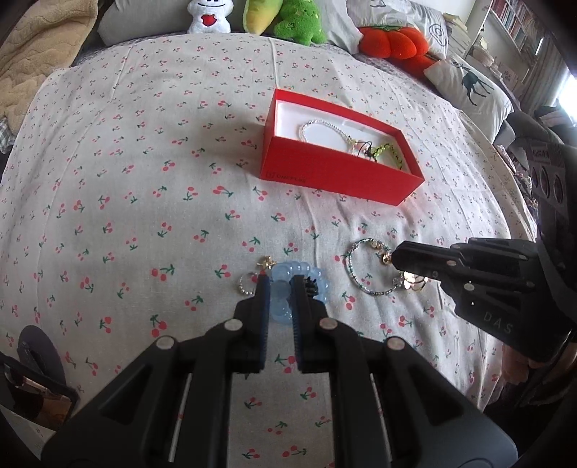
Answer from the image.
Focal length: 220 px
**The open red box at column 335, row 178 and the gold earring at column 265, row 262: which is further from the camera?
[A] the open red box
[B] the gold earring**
A

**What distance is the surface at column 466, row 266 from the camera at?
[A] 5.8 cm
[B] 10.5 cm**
B

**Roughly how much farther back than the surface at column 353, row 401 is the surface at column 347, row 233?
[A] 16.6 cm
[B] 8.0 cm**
A

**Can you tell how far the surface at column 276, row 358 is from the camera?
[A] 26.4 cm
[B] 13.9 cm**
B

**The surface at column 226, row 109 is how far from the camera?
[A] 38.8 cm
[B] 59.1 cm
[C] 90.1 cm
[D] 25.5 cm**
D

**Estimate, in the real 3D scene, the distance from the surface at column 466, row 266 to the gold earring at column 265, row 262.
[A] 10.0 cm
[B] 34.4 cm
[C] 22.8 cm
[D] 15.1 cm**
D

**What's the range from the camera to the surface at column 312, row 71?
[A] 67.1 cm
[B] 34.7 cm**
B

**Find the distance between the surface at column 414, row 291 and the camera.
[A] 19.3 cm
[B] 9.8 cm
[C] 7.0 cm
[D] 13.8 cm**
A

